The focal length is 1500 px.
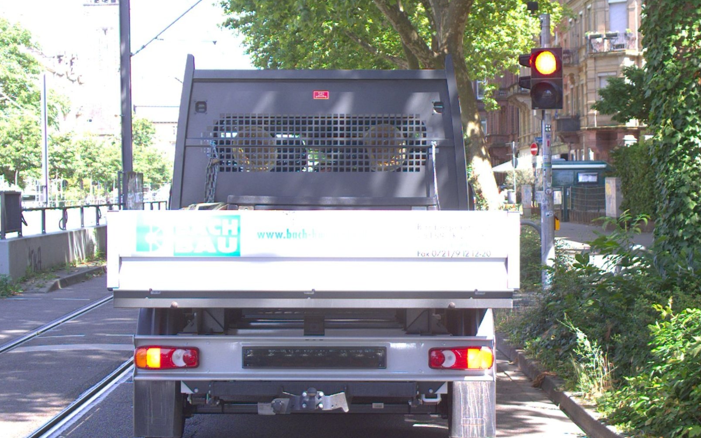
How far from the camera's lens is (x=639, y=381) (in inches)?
412

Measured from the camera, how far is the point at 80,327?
16562 millimetres

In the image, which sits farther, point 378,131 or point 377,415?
point 378,131

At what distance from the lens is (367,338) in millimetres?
8678

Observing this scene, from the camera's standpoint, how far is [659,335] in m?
10.4

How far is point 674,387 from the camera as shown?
8.70 meters

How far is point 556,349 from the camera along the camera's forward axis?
41.0 ft

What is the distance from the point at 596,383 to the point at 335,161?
2343 mm

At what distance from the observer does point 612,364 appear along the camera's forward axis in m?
11.2

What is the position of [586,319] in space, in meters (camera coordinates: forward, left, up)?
(12.29, -1.94, -0.82)

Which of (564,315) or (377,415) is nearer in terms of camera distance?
(377,415)

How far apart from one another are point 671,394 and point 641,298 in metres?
2.85

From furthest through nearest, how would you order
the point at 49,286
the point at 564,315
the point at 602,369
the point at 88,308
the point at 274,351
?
the point at 49,286 → the point at 88,308 → the point at 564,315 → the point at 602,369 → the point at 274,351

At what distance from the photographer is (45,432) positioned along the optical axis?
940cm

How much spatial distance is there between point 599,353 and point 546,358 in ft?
7.86

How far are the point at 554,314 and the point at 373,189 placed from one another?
3772 millimetres

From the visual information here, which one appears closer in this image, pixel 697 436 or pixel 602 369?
pixel 697 436

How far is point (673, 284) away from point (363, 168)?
2.54 m

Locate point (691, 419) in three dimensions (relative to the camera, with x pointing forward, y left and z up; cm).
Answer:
(820, -187, -109)

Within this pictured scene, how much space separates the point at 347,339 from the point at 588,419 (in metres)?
1.94

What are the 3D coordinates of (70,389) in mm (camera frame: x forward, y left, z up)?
(11282, 2108, -1278)

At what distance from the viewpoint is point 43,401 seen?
10602 millimetres

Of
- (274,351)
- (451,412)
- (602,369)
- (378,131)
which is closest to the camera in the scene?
(274,351)
